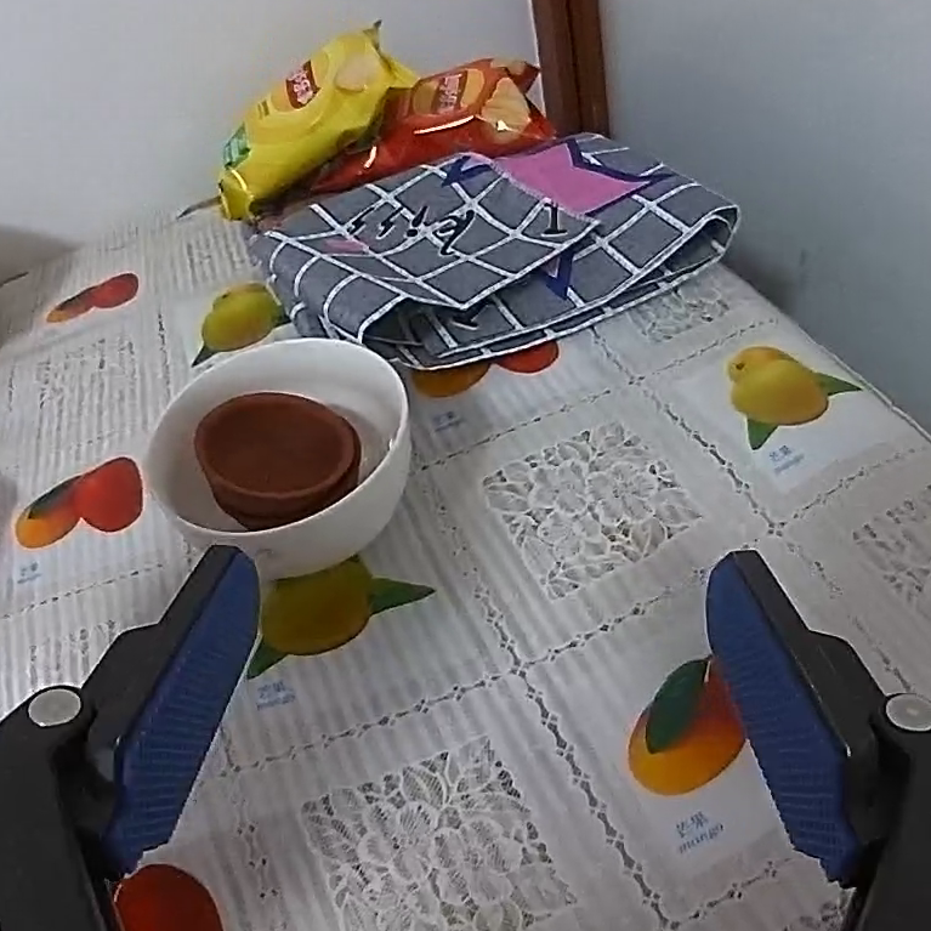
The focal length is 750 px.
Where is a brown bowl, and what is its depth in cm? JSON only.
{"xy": [276, 455], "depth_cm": 31.9}
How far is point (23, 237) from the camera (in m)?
0.615
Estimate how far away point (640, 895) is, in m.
0.199
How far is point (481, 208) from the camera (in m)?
0.487
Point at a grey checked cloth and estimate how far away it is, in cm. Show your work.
Pixel: (465, 257)
Edge pixels: (286, 312), (708, 189)
Span in the image = √((708 − 286)² + (312 − 189)²) = 440 px
Physical span ≈ 27.0 cm
Depth = focal length × physical span / span in the image = 750 × 27.0 / 440 = 46.0 cm
